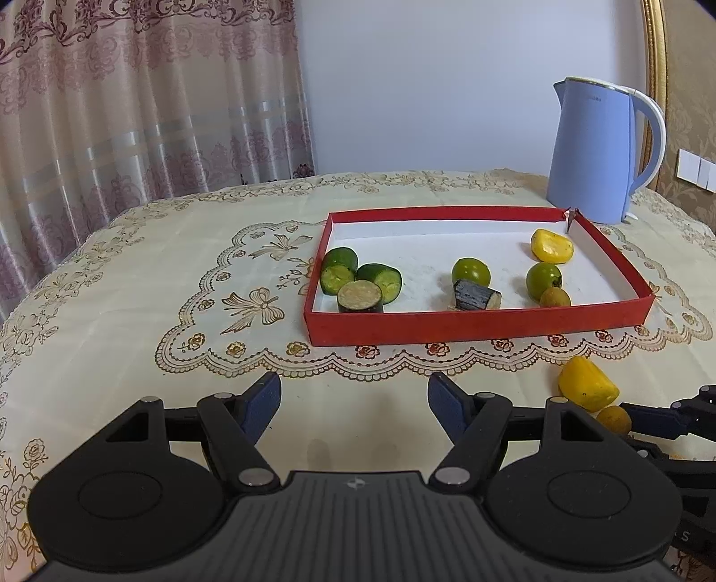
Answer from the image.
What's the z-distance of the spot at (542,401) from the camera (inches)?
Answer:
Depth: 8in.
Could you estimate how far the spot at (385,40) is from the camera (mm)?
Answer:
The spot at (385,40) sits about 945mm away.
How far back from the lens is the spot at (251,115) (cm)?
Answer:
That's 105cm.
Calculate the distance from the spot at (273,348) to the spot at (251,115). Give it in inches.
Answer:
About 43in apart.
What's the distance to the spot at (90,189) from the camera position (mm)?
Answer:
I'd estimate 649mm.
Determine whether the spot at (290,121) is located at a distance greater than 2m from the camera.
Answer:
no
